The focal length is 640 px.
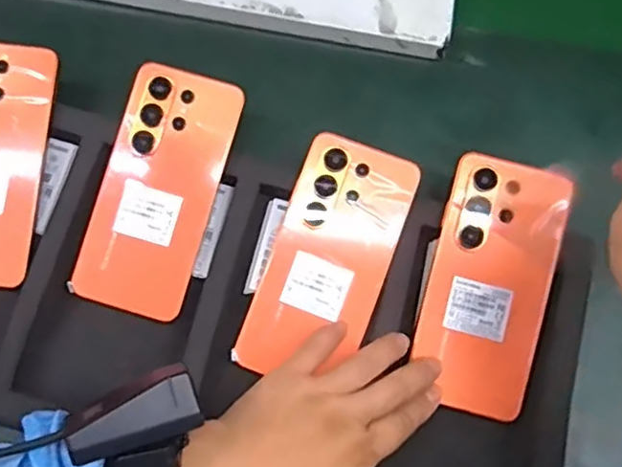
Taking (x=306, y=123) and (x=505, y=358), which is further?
(x=306, y=123)

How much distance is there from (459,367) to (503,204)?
0.113 meters

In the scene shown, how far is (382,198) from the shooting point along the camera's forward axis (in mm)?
444

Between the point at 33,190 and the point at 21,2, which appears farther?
the point at 21,2

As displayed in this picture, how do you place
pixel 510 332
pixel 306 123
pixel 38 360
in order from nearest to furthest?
pixel 38 360 < pixel 510 332 < pixel 306 123

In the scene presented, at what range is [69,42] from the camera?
1.593 ft

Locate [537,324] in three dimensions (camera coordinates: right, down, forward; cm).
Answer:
(14.7, 6.1, 44.1)

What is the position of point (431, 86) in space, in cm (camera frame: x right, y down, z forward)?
(9.1, -11.4, 51.6)

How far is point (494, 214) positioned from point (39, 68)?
0.325 meters

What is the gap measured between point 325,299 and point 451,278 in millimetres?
85

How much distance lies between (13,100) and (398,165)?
26.8cm

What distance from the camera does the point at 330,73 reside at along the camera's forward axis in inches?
19.97

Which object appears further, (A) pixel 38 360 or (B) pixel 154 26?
(B) pixel 154 26

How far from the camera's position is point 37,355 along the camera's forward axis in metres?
0.399

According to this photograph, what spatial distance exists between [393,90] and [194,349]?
0.256m

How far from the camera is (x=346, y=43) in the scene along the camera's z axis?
20.13 inches

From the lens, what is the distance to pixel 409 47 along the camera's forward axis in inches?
19.99

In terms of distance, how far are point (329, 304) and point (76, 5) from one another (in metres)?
0.300

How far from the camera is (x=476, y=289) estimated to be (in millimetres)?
440

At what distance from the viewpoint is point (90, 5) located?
483 mm

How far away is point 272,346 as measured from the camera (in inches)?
16.62

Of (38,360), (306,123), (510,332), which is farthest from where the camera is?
(306,123)

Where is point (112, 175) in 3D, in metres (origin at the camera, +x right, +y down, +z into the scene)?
(-0.137, -0.040, 0.427)
